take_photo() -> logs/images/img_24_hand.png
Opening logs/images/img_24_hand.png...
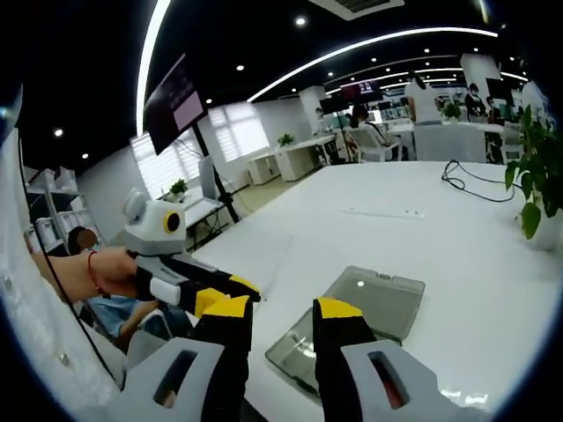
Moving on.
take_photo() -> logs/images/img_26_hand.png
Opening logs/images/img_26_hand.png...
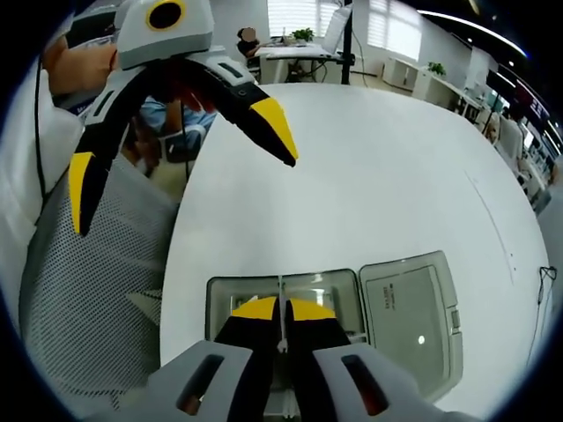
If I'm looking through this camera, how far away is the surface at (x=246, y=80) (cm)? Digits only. 11.0
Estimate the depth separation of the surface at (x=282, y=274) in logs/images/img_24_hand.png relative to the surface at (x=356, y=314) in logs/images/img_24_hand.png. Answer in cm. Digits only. 36.2
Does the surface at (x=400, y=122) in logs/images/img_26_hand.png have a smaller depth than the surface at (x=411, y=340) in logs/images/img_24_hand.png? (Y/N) N
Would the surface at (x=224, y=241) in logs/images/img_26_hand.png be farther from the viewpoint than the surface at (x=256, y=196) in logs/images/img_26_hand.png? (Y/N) N
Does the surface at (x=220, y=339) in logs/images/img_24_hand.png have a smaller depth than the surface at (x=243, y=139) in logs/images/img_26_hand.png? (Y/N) Y
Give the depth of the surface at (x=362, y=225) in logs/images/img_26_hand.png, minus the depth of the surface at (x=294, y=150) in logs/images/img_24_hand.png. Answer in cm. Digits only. -382.5
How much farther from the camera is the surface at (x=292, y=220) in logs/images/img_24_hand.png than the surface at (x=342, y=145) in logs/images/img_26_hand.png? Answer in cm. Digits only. 39.4
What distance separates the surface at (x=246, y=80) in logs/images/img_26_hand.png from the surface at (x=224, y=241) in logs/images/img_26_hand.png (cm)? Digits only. 16.3
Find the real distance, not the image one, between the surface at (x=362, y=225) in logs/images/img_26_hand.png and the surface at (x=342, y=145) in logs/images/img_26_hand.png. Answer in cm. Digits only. 15.8
